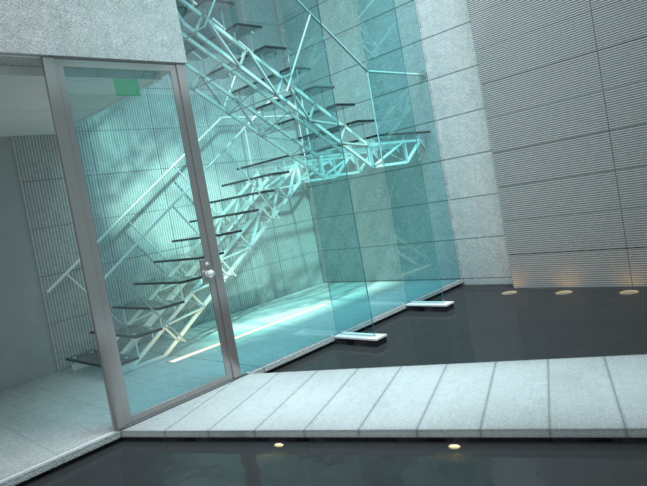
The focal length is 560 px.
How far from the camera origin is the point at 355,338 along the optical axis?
412 cm

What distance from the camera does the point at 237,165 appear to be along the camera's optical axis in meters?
3.80

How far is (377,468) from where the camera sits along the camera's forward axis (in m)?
2.27

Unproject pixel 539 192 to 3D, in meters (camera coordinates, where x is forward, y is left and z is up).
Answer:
(4.81, -1.85, 0.27)

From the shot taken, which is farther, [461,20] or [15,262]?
[461,20]

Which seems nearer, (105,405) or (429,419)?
(429,419)

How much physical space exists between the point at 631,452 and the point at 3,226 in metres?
4.55

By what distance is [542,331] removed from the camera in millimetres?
3692

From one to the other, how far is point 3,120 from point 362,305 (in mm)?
2922

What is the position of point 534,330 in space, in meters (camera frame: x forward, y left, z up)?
(3.74, -1.41, -0.71)

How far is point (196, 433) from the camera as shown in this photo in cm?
286

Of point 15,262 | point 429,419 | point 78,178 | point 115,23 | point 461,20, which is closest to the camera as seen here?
point 429,419

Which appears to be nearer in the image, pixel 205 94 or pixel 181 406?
pixel 181 406

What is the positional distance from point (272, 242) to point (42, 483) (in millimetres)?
1955

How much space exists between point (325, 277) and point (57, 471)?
85.6 inches

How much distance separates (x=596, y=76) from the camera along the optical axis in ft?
14.3

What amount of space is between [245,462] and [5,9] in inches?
98.8

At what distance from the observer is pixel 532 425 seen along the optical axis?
89.5 inches

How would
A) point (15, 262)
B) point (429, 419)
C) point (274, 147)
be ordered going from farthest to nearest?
1. point (15, 262)
2. point (274, 147)
3. point (429, 419)

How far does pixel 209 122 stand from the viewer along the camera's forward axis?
367cm

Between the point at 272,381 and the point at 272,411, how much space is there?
50cm

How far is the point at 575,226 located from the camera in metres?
4.65

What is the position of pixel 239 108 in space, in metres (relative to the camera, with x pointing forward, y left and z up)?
(3.86, 0.58, 0.79)
